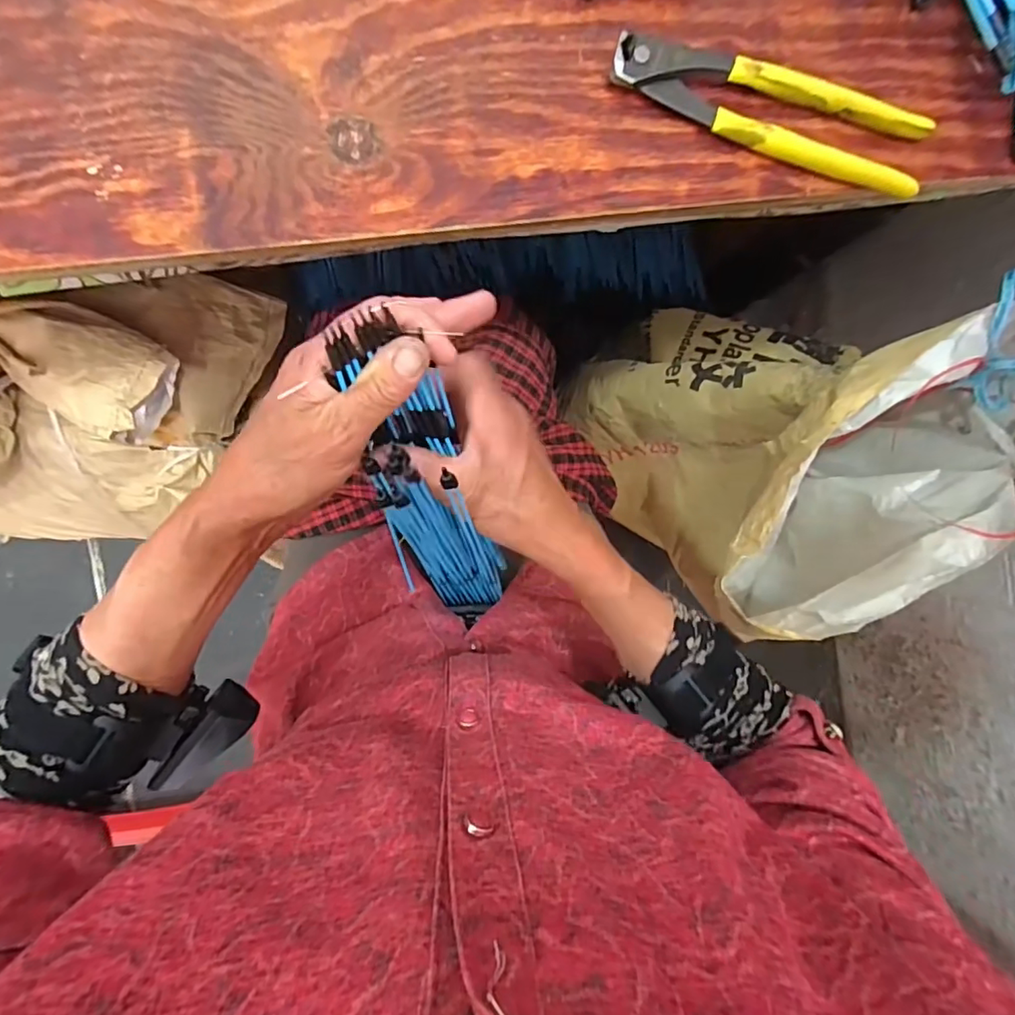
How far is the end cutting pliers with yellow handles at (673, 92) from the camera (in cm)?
33.0
